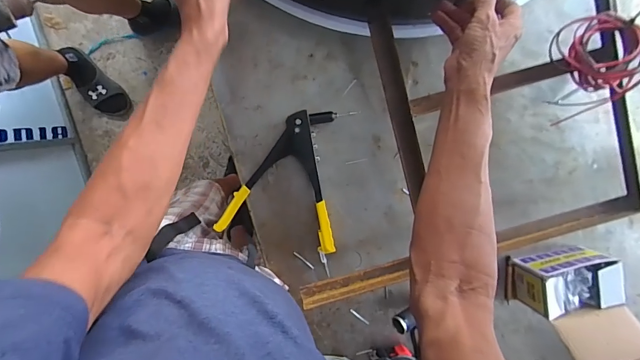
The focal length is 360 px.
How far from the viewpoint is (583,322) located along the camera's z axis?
1.985 feet

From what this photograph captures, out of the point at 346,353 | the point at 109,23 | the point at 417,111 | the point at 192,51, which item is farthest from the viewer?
the point at 109,23

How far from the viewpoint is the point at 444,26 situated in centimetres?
48.6

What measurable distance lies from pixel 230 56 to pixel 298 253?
34.8 cm

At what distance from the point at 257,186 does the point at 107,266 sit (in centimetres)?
31.6

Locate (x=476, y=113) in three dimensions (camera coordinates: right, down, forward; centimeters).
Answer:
(17.2, -7.4, 41.2)

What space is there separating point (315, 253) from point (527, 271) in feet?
1.177

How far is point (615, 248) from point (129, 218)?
815 mm

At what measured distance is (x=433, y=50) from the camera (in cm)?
59.3

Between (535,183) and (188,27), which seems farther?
(535,183)

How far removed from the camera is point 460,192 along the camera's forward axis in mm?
395

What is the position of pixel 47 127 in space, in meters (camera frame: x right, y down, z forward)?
(-0.913, -0.175, 1.128)

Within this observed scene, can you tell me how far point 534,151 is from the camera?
2.145 ft

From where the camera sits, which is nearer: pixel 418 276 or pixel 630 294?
pixel 418 276

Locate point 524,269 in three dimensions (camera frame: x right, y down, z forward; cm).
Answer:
(34.5, 15.2, 64.0)

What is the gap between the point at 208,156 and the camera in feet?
4.260

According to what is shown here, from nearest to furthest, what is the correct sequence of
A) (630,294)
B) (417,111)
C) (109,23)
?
(417,111) → (630,294) → (109,23)

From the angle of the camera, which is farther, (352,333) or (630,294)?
(630,294)

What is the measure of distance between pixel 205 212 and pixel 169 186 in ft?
1.197

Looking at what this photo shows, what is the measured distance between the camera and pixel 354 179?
616 millimetres

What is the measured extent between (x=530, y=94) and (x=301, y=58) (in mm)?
394

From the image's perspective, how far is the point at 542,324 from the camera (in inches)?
27.09

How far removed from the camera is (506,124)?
640 millimetres
